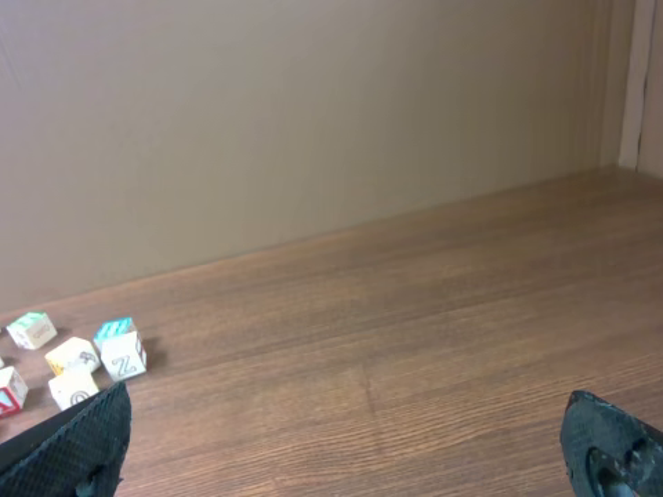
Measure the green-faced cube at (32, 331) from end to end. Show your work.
True size ≈ 3.8 cm
Endpoints: (23, 317), (42, 345)
Size in the image = sqrt((42 - 23)^2 + (345 - 317)^2) = 34 px
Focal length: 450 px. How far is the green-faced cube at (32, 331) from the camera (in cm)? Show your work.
Distance = focal length * true size / size in the image = 450 * 3.8 / 34 = 50.3 cm
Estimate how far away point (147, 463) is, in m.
0.325
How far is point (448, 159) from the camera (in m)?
0.649
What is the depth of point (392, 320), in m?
0.429
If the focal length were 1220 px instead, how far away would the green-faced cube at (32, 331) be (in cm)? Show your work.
Distance = focal length * true size / size in the image = 1220 * 3.8 / 34 = 136.4 cm
